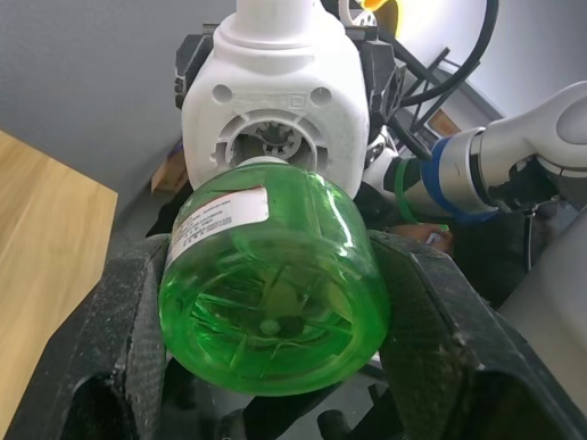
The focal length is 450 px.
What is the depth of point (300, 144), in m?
0.127
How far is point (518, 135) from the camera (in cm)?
28.0
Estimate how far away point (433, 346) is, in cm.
6.6
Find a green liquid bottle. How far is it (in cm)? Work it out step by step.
Pixel: (273, 304)
Edge pixels: (232, 171), (298, 393)
Span in the image = sqrt((298 - 232)**2 + (393 - 171)**2) = 232 px
True span ~ 4.7 cm
Depth = focal length * true span / span in the image = 450 * 4.7 / 232 = 9.1 cm
